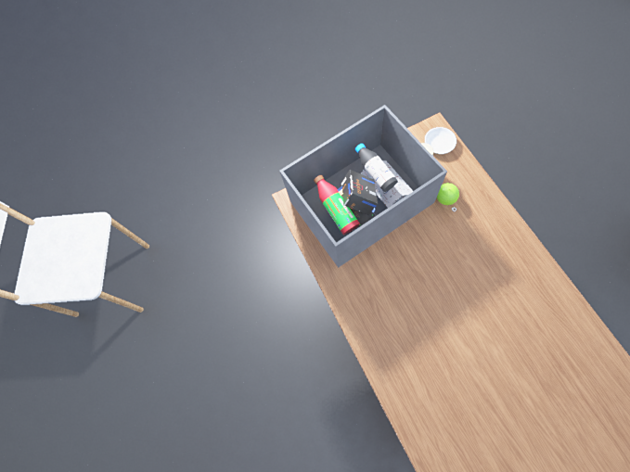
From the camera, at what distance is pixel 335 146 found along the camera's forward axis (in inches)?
52.74

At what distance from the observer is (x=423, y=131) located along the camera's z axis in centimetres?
152.9

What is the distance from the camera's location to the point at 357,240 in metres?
1.25

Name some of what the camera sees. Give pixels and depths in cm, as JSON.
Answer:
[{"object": "bottle", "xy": [336, 206], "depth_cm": 123.9}, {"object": "box", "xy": [359, 192], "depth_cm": 120.6}, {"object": "bowl", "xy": [441, 140], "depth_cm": 150.5}]

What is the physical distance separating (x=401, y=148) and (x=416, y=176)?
108mm

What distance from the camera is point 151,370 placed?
88.81 inches

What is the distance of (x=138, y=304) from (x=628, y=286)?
8.703 ft

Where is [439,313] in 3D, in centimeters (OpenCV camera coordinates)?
(38.6, 24.0, 130.0)

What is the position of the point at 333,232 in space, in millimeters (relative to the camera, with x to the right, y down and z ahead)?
(64, -14, 1420)

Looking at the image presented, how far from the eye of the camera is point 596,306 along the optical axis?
2172 millimetres

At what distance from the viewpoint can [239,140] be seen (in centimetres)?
271.5

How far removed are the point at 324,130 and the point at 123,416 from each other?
6.550ft

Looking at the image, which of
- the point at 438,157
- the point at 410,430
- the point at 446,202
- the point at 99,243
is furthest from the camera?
the point at 99,243

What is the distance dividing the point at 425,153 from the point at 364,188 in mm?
221

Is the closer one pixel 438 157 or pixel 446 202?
pixel 446 202

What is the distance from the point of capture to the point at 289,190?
132.5 cm

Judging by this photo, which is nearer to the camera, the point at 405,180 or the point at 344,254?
the point at 344,254

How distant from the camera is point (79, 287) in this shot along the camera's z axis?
196.0cm
